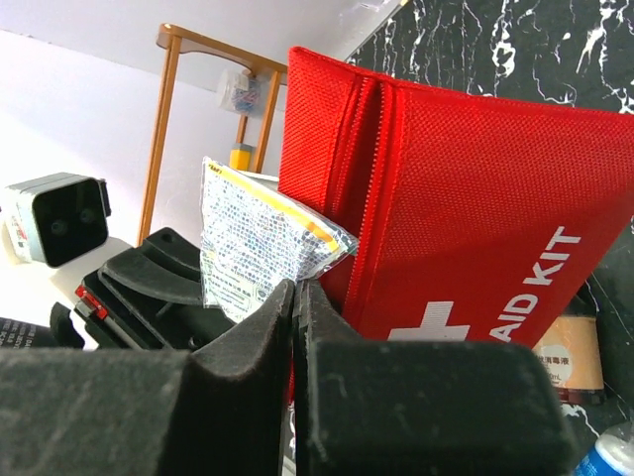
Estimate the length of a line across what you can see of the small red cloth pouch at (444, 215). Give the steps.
True size ≈ 12.4 cm
Endpoints: (280, 181), (606, 249)
Apparent size = √((606 − 280)² + (249 − 181)²) = 333 px
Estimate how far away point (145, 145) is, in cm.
79.2
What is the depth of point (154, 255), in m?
0.217
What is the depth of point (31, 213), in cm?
18.8
